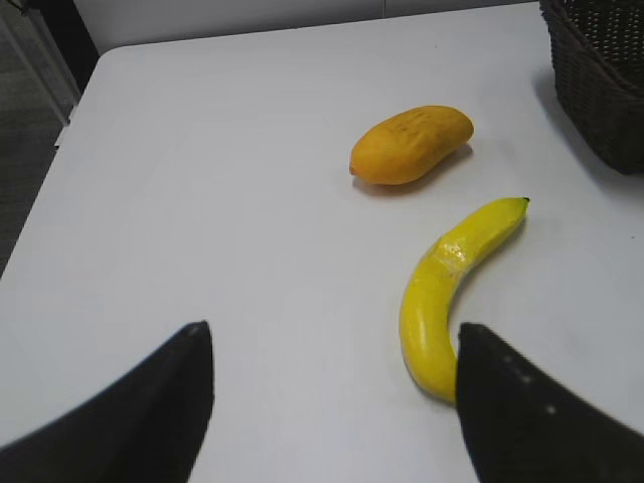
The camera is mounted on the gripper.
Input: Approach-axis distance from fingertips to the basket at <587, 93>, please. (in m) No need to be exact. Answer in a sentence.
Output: Looking down the gripper's axis, the fingertips are behind the basket at <587, 93> by 0.33 m.
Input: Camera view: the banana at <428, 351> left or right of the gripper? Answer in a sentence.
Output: The banana at <428, 351> is positioned to the gripper's right.
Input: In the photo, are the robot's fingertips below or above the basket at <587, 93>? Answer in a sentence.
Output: In the photo, the robot's fingertips are below the basket at <587, 93>.
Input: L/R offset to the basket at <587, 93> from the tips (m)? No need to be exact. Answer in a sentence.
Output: I need to move sideways to line up with the basket at <587, 93>, and the move is 0.21 m right.
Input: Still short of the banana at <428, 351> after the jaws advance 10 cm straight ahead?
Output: Yes
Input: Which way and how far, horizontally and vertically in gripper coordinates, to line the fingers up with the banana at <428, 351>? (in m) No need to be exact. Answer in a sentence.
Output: The in-plane displacement from the gripper axis to the banana at <428, 351> amounts to 0.06 m right and 0.11 m down.
